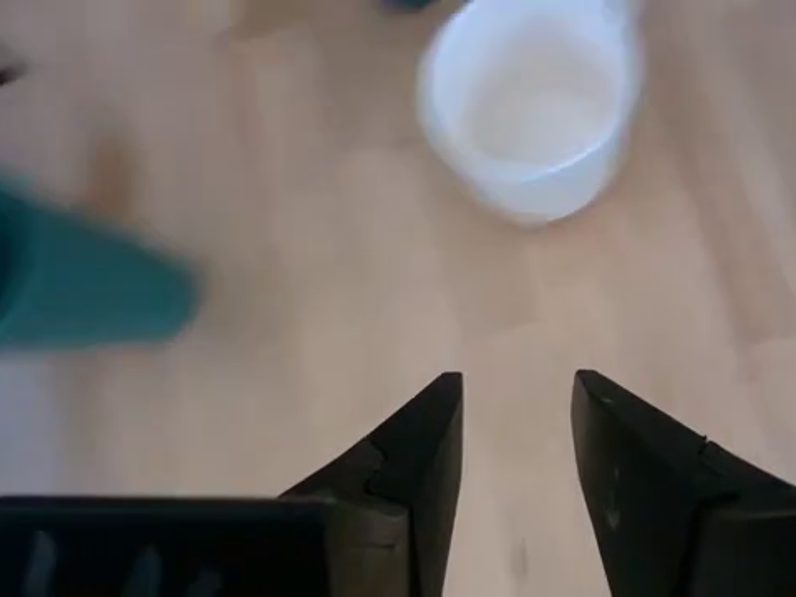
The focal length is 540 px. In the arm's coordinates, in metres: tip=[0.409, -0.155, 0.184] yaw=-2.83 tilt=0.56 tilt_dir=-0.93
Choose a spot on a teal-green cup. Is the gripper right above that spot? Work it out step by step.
Teal-green cup: pixel (48, 282)
Going straight down, the gripper lands at: (562, 401)
Offset right in the image ≈ -0.208 m
Offset up in the image ≈ 0.048 m
Image right, in the arm's axes = (cos(yaw), sin(yaw)) = (cos(-2.83), sin(-2.83)) = (-0.952, -0.307)
Image up, in the arm's axes = (-sin(yaw), cos(yaw)) = (0.307, -0.952)
Move = offset right · image right + offset up · image up = -0.208 · (-0.952, -0.307) + 0.048 · (0.307, -0.952) = (0.213, 0.018) m
Target = tip + move = (0.409, -0.155) + (0.213, 0.018) = (0.622, -0.137) m
Length of the move = √(0.213² + 0.018²) = 0.214 m
Lined up (within 0.02 m)? 0.214 ≥ 0.02, so no
